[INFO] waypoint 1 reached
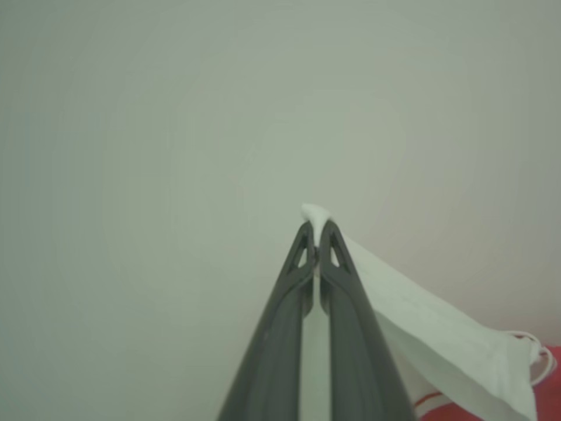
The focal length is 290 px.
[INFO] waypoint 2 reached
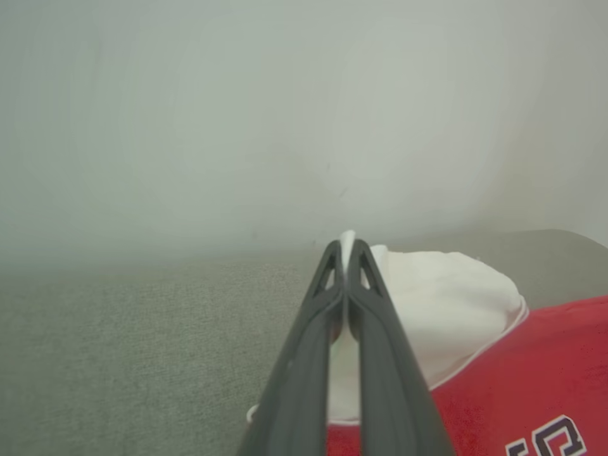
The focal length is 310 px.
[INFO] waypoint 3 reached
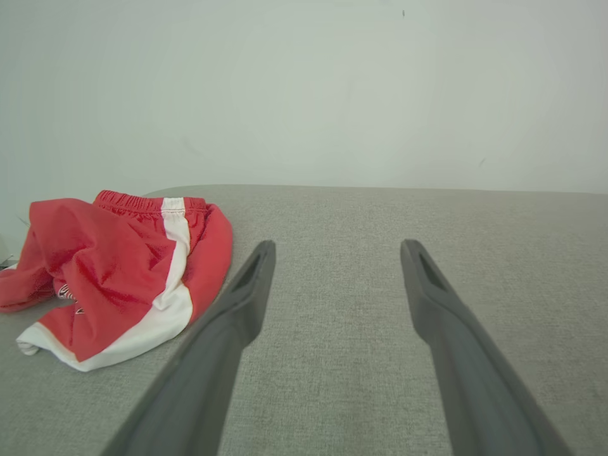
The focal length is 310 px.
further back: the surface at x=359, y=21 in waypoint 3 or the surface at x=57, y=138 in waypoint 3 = surface at x=57, y=138 in waypoint 3
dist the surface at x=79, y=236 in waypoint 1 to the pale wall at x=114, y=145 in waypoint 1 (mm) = 84
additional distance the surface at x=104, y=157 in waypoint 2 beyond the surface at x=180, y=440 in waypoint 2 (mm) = 180
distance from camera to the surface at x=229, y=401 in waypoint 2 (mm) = 174
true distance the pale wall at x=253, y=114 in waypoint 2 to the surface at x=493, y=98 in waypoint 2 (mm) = 365
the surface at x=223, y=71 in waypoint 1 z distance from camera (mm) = 275
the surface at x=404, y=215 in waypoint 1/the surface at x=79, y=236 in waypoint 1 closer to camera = surface at x=79, y=236 in waypoint 1
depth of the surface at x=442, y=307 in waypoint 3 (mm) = 74
